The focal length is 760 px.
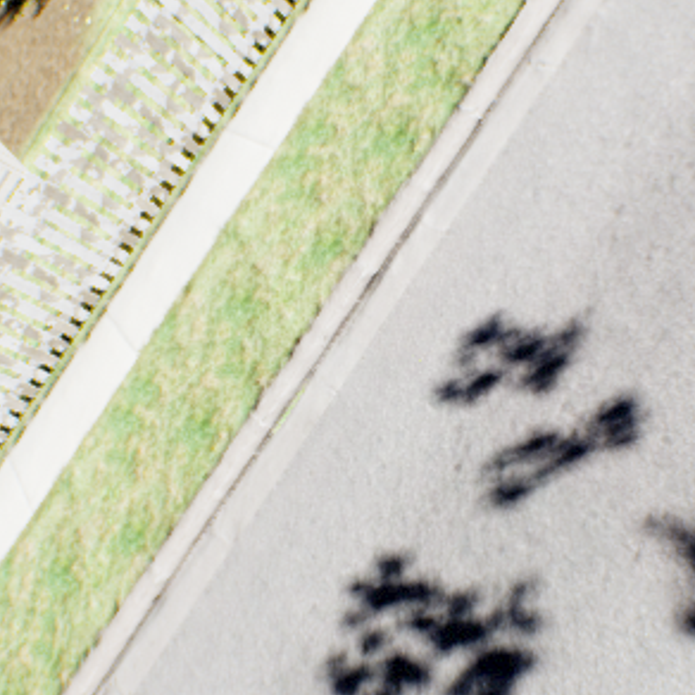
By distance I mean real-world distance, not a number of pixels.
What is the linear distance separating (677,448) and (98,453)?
16.6 feet

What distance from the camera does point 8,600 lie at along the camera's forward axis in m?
6.81

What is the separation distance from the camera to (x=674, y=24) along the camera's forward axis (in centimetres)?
463

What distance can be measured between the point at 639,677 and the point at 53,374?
21.9 ft

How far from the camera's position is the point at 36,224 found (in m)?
7.70

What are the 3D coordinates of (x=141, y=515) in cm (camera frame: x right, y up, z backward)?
(-158, -132, -601)

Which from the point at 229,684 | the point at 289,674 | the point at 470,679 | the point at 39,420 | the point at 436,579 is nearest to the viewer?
the point at 470,679

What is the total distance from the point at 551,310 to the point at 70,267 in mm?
5449

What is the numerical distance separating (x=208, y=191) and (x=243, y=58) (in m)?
1.60

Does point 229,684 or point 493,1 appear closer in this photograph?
point 229,684

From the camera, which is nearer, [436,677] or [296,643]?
[436,677]

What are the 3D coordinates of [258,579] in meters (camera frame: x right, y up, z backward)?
(-0.57, -1.54, -5.00)

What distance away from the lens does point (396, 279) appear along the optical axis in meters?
5.36

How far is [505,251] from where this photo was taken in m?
4.77

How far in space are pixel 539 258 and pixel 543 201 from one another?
42cm

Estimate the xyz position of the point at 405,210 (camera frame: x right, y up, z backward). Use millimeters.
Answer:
(431, 963, -5447)

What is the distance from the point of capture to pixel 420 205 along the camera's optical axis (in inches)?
216

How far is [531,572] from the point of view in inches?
146

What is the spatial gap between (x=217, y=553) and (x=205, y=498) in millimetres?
407

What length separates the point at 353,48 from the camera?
272 inches

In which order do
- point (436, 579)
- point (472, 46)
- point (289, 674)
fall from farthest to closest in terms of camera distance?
point (472, 46), point (289, 674), point (436, 579)

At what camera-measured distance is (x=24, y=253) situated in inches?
418

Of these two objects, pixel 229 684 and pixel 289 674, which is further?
pixel 229 684
